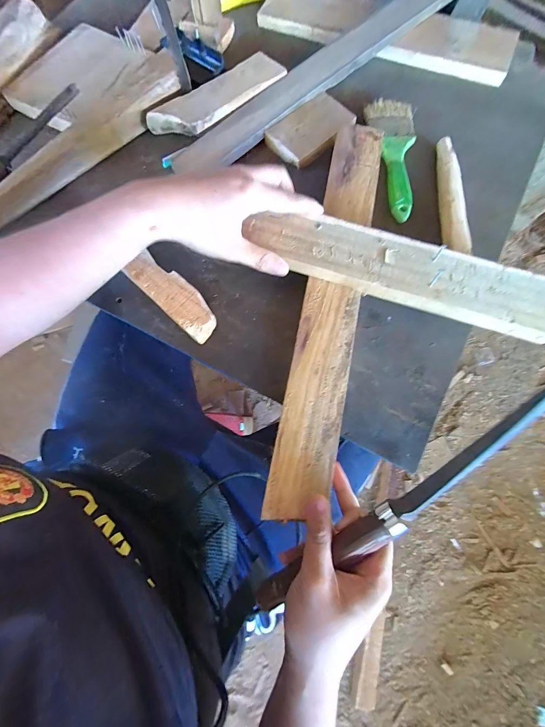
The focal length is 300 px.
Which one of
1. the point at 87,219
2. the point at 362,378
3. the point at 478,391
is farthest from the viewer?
the point at 478,391

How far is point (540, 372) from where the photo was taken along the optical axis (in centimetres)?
105.7

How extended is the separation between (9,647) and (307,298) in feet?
1.068

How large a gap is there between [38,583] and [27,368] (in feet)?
3.758

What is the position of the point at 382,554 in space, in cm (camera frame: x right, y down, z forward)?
(9.1, 15.7, 24.9)

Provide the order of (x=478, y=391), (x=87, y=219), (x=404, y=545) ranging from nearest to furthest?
(x=87, y=219) → (x=404, y=545) → (x=478, y=391)

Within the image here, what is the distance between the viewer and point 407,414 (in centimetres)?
31.8

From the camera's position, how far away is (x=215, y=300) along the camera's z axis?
36.2 cm

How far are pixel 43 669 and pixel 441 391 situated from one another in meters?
0.366

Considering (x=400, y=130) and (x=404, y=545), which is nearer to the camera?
(x=400, y=130)

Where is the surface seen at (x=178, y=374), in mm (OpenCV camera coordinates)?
(-166, 20, 535)

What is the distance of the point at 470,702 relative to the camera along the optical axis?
31.64 inches

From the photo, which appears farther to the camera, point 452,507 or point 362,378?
point 452,507

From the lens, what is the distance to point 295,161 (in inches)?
15.96

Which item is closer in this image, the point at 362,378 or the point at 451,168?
the point at 362,378

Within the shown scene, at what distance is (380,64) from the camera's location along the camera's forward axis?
43.3cm

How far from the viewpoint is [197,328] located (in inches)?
13.10

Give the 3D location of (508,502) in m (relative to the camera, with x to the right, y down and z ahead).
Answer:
(0.747, 0.438, 0.955)

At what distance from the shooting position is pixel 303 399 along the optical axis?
0.983 ft

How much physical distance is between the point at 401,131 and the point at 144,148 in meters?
0.358

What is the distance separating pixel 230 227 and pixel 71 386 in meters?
0.389

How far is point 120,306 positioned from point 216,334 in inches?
4.92

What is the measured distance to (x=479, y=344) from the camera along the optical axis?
1.087m
